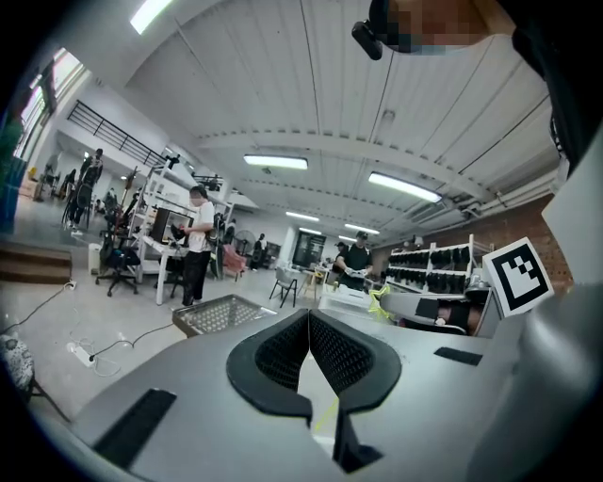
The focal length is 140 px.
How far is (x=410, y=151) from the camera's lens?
152.4cm

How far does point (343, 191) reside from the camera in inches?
130.65

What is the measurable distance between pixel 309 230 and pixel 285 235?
3.219 feet

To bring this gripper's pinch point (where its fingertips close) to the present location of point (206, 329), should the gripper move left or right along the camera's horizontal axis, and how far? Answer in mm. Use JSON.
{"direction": "left", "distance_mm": 559}

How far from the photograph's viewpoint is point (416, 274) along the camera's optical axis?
258.1 centimetres

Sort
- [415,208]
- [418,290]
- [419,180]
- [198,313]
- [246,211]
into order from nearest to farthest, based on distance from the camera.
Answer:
[198,313], [419,180], [418,290], [415,208], [246,211]

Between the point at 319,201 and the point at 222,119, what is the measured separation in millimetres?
3254

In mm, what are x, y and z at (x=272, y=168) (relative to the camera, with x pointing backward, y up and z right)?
(-3072, 1679, -768)

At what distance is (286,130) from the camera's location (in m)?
1.843

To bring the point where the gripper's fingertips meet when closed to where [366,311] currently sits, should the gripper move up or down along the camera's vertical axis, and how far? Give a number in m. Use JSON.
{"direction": "down", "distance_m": 0.969}

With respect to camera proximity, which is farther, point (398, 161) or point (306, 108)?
point (398, 161)

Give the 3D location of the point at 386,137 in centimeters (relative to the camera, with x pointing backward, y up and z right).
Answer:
(-148.7, 136.1, 107.1)

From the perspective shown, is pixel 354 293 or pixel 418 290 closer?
pixel 354 293

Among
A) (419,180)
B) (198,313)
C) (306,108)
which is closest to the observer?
(198,313)

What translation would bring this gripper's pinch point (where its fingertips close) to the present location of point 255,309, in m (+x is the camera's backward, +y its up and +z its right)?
(-0.955, -0.511, -0.417)

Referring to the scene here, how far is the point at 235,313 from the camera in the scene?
90.9 cm

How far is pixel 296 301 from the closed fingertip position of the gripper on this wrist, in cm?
337.8

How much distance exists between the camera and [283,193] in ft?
14.167

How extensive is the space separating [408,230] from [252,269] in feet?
19.224

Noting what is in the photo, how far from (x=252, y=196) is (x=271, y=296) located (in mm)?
3587

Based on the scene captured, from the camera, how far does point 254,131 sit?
1960 millimetres

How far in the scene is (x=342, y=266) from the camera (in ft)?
7.441

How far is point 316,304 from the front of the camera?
333.7 cm

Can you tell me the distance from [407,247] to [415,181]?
2.150 m

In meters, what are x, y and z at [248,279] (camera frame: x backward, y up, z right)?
(-3.913, -1.131, -1.677)

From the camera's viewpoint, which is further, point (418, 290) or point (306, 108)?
point (418, 290)

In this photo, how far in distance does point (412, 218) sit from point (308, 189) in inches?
110.95
